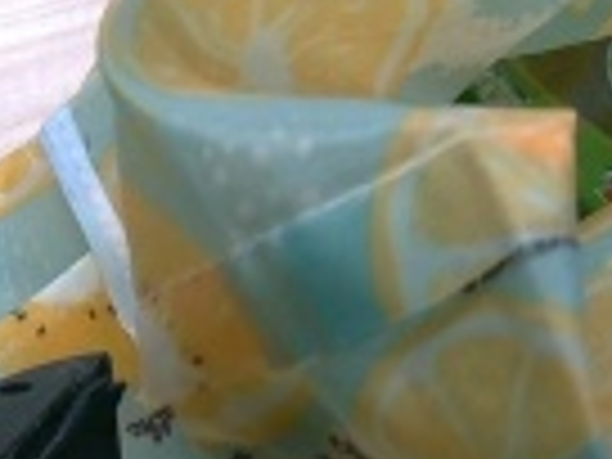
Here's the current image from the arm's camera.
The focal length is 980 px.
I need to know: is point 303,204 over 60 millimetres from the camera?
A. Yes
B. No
A
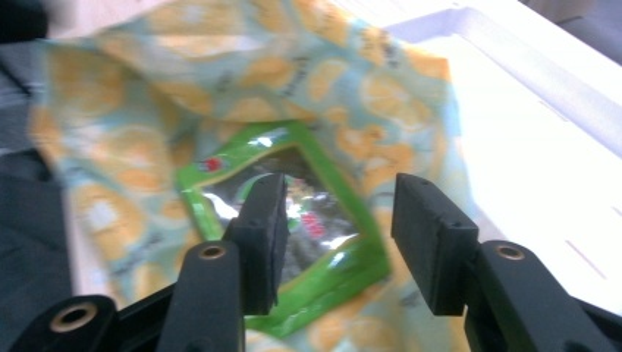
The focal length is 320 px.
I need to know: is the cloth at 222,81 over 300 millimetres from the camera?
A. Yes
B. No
B
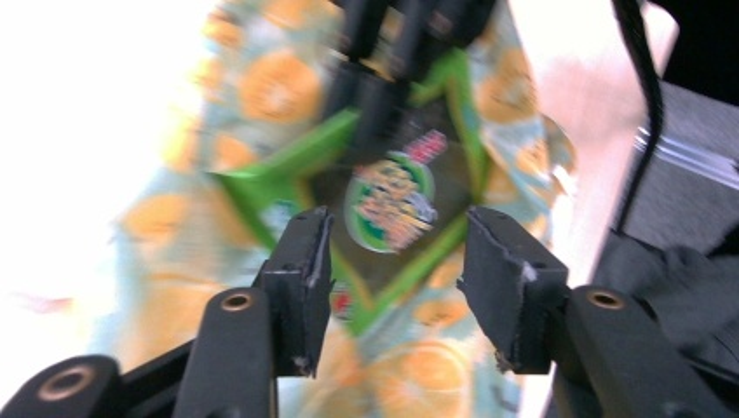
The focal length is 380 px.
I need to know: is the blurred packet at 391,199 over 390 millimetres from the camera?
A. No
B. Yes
A
